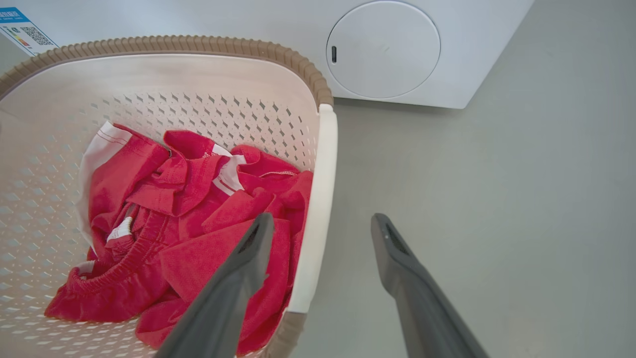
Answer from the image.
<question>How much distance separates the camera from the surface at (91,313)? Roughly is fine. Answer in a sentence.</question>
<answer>In camera coordinates, the surface at (91,313) has a depth of 19 cm.</answer>
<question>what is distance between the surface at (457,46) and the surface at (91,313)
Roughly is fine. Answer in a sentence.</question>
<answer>Going straight from the surface at (457,46) to the surface at (91,313) covers 38 cm.</answer>
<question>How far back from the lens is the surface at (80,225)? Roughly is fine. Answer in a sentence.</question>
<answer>In camera coordinates, the surface at (80,225) has a depth of 24 cm.</answer>
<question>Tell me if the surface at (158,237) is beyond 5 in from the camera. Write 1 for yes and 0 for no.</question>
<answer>1</answer>
